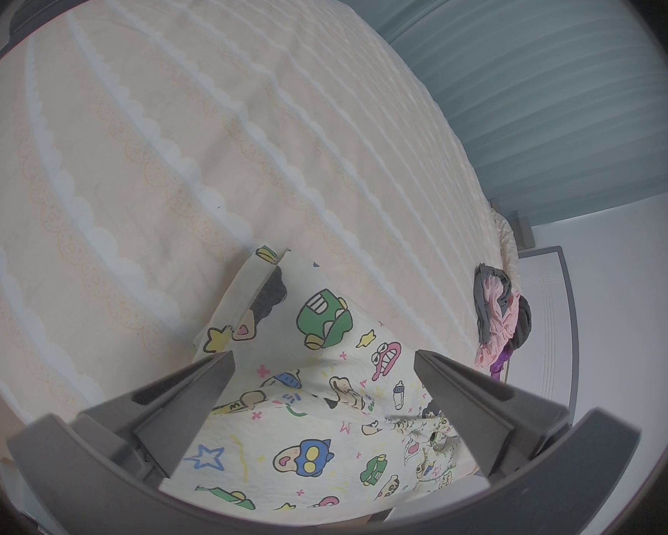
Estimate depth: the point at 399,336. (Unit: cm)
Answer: around 23.9cm
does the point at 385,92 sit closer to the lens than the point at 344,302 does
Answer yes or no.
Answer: no
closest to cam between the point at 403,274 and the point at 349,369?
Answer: the point at 349,369
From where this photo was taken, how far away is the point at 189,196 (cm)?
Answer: around 11.4cm
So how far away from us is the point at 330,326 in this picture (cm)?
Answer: around 14.8cm
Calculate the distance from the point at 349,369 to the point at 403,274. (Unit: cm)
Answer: around 14.7cm
